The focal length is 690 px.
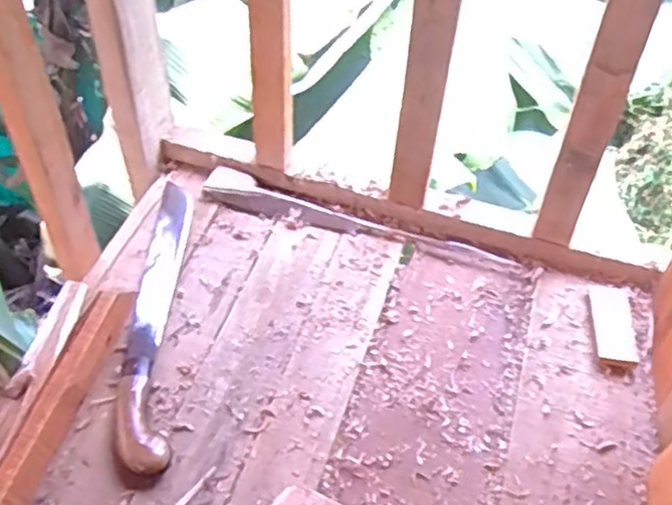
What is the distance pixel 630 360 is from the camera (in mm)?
805

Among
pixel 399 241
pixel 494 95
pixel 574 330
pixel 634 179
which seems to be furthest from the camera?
pixel 634 179

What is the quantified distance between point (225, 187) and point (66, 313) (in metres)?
0.276

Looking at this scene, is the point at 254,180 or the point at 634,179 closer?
the point at 254,180

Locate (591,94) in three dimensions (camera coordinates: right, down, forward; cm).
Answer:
(28.6, -17.7, 76.1)

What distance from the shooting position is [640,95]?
2550 millimetres

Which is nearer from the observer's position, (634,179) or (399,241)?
(399,241)

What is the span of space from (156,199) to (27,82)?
29.1 cm

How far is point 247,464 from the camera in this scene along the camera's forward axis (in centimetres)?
73.0

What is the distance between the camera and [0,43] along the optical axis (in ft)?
2.204

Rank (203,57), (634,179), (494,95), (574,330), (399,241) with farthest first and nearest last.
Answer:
1. (634,179)
2. (203,57)
3. (494,95)
4. (399,241)
5. (574,330)

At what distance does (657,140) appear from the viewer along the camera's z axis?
2.524 meters

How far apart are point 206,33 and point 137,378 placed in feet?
4.326

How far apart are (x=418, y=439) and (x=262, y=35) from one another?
0.506 meters

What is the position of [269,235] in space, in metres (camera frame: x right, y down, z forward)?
(-0.090, -0.023, 0.943)

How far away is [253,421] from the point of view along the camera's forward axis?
2.505 feet

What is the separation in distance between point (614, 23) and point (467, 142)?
3.233 ft

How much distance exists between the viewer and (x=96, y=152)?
1866 millimetres

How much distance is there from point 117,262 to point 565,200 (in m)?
0.579

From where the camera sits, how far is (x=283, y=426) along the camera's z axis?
75.8cm

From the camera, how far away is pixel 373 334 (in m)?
0.839

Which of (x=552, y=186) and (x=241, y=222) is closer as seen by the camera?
(x=552, y=186)

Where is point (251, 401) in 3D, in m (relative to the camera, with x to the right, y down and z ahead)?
(-0.095, 0.168, 0.779)
